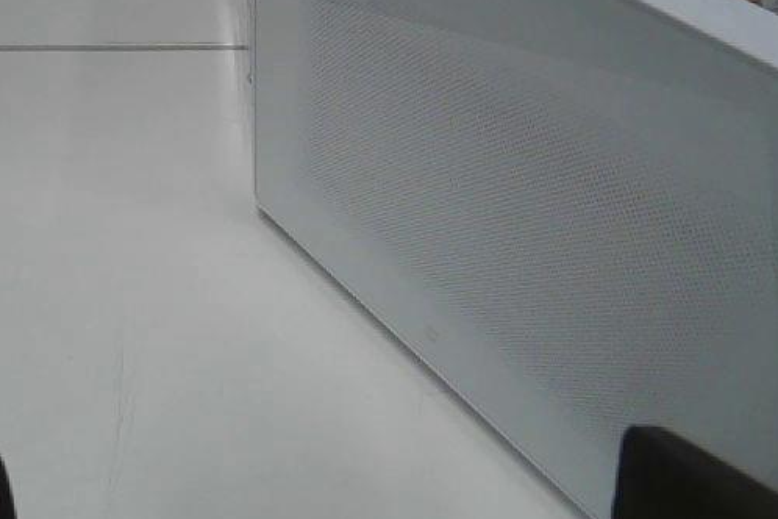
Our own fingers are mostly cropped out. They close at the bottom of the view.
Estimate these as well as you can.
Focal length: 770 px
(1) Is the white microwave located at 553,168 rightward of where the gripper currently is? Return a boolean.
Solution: true
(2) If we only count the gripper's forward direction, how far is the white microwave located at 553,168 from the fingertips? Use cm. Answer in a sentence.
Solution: In the gripper's forward direction, the gap from the tips to the white microwave located at 553,168 measures 21.1 cm.
